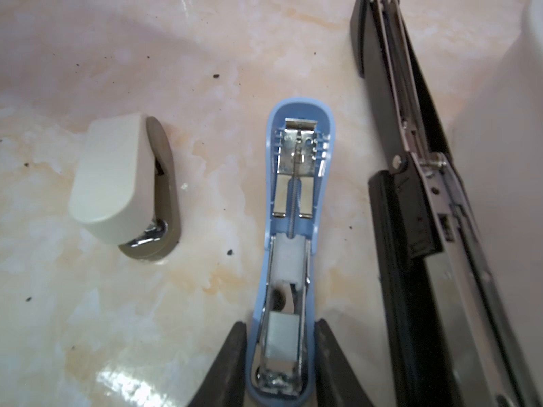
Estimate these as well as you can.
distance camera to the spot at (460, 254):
3.2 inches
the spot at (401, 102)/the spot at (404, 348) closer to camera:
the spot at (404, 348)
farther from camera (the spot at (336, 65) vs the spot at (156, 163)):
the spot at (336, 65)
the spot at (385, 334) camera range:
3.9 inches
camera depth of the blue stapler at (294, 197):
3.8 inches
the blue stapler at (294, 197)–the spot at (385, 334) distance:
2.7 inches
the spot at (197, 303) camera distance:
4.1 inches
